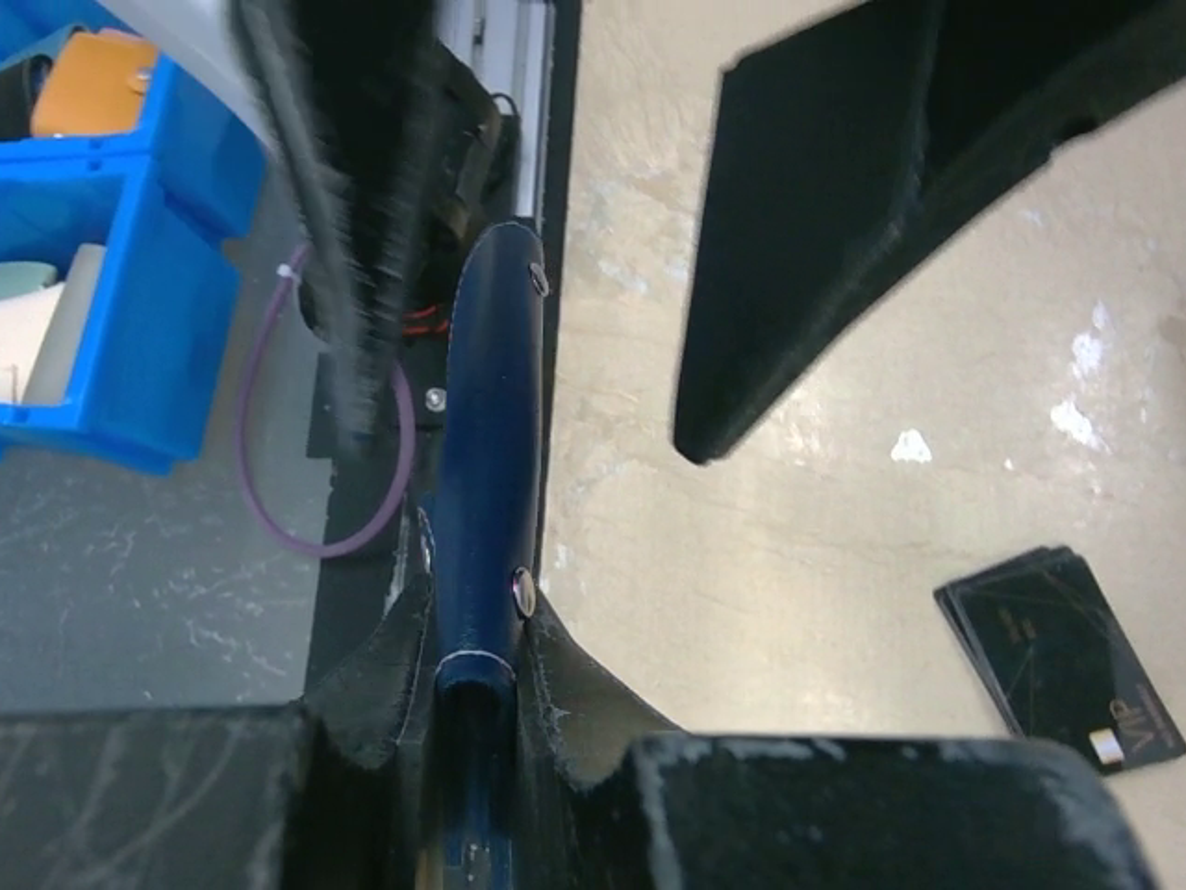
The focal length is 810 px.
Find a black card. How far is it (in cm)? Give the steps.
Location: (1029, 616)
Endpoints: (999, 705), (1124, 636)
Size in the image = √((1124 - 999)² + (705 - 636)²) = 143 px
True size ≈ 5.8 cm
Distance from the camera = focal length × true size / size in the image = 810 × 5.8 / 143 = 32.9 cm
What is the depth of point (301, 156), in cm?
9.3
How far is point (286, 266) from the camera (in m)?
0.505
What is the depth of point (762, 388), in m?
0.139
